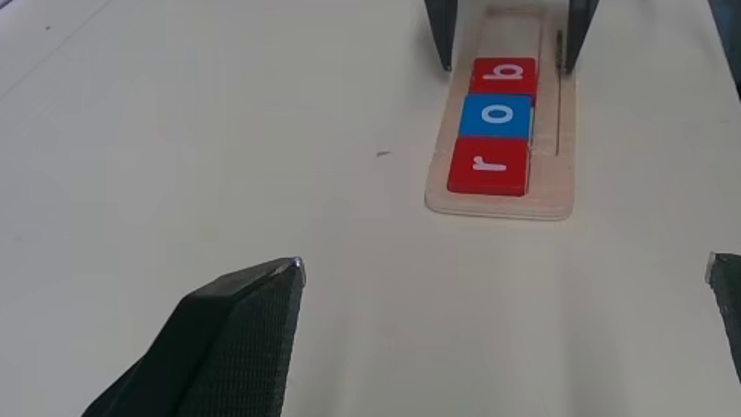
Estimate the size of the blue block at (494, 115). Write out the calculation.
Actual size ≈ 3.0 cm
Endpoints: (463, 114), (531, 118)
Size in pixels = √((531 − 463)² + (118 − 114)²) = 68 px
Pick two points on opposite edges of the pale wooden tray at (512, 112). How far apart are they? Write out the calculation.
Actual size ≈ 6.0 cm
Endpoints: (444, 111), (575, 113)
Size in pixels = √((575 − 444)² + (113 − 111)²) = 131 px
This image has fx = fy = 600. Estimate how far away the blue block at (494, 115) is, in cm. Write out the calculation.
Depth = focal length × actual size ÷ size in pixels = 600 × 3.0 ÷ 68 = 26.5 cm
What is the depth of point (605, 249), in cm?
22.3
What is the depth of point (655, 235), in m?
0.227
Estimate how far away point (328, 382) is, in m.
0.193
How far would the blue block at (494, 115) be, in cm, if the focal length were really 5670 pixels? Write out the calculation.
Depth = focal length × actual size ÷ size in pixels = 5670 × 3.0 ÷ 68 = 250.1 cm
